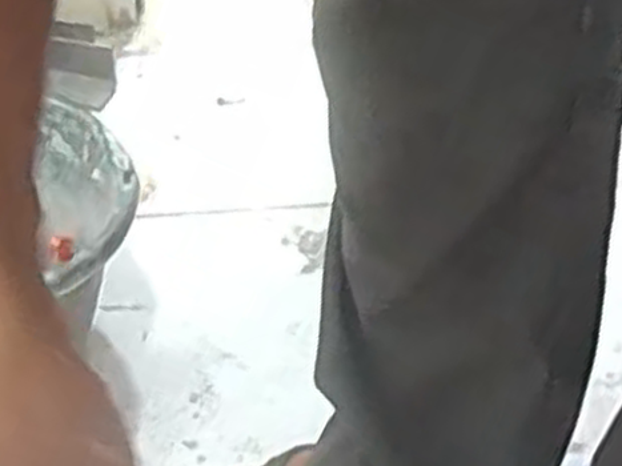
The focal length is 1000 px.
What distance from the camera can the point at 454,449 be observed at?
558mm

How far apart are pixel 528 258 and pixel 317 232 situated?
14.71 inches

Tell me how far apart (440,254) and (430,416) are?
0.293 ft

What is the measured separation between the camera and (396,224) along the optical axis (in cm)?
55.7

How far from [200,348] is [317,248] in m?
0.151

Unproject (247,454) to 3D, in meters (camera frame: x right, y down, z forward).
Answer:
(-0.047, 0.161, 0.714)

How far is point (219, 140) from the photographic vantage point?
106.0 cm

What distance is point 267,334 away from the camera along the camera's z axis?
2.658ft

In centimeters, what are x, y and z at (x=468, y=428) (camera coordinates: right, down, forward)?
(8.4, 10.7, 55.7)

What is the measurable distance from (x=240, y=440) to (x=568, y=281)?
0.287m

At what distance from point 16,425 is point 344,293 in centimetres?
36.3

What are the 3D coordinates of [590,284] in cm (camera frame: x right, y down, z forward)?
(14.2, 2.8, 54.0)

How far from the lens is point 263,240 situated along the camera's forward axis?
897mm

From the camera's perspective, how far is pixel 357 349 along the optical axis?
1.896 feet

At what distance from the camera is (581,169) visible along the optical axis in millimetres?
529

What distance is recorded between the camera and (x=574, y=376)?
564mm

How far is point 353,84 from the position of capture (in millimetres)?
521

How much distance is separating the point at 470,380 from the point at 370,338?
0.191 ft
